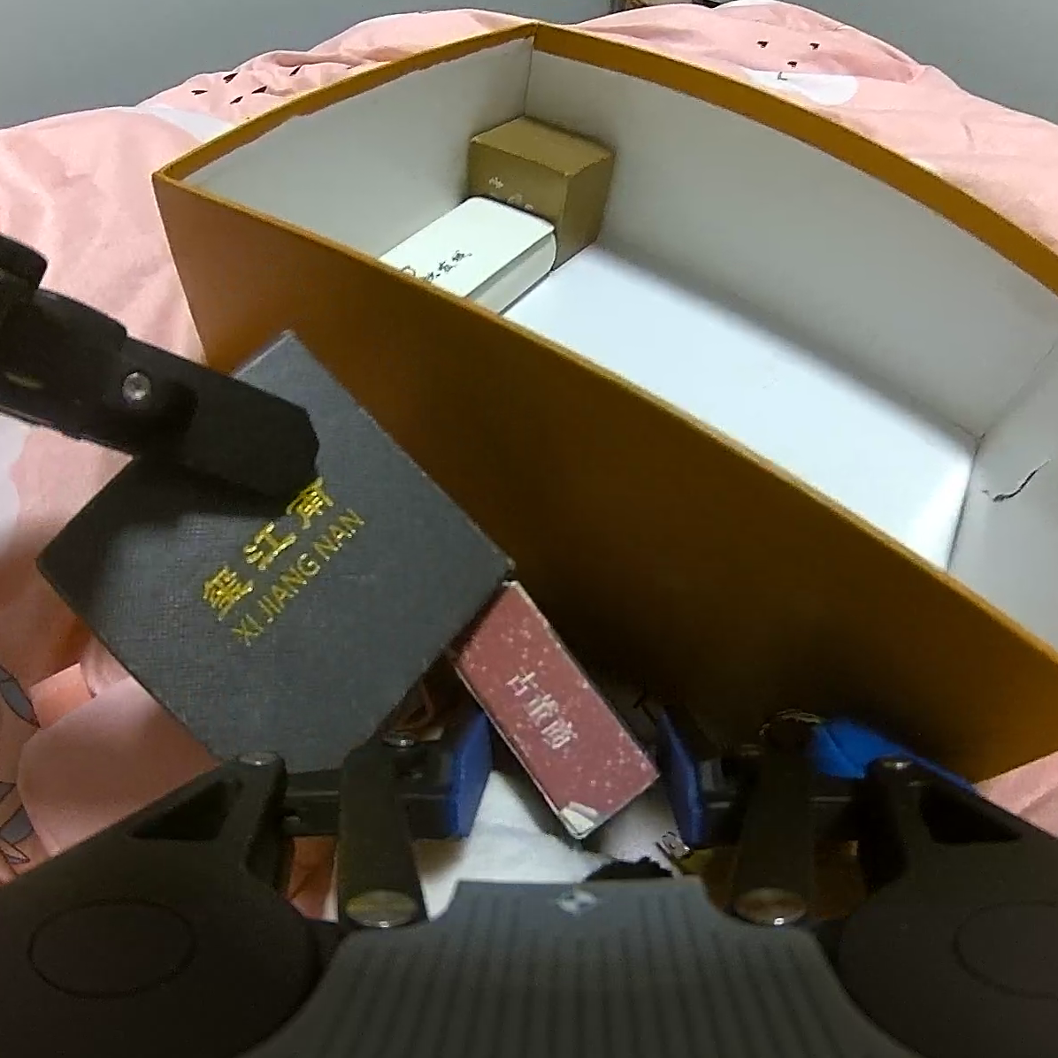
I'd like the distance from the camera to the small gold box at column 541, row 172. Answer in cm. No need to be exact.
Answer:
27
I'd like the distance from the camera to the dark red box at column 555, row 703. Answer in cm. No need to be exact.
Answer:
13
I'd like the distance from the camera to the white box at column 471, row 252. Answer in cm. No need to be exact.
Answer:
27
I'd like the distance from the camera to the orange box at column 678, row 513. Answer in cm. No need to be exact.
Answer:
14
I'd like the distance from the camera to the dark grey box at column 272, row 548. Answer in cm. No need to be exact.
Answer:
11
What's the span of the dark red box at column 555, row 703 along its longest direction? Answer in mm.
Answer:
48
